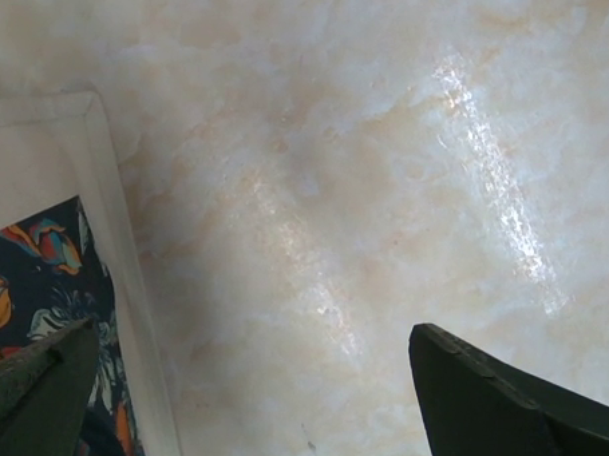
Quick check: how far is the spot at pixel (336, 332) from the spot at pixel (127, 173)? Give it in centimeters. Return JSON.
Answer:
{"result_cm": 15.8}
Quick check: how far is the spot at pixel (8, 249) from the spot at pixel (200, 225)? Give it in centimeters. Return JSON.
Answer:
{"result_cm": 11.7}
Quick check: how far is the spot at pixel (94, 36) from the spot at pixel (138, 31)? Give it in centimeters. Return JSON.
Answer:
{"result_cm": 2.7}
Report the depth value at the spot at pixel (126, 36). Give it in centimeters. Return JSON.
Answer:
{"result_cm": 29.1}
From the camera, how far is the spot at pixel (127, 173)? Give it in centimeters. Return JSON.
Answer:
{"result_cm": 31.0}
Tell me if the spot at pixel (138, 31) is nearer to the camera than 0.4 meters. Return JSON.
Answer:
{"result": true}
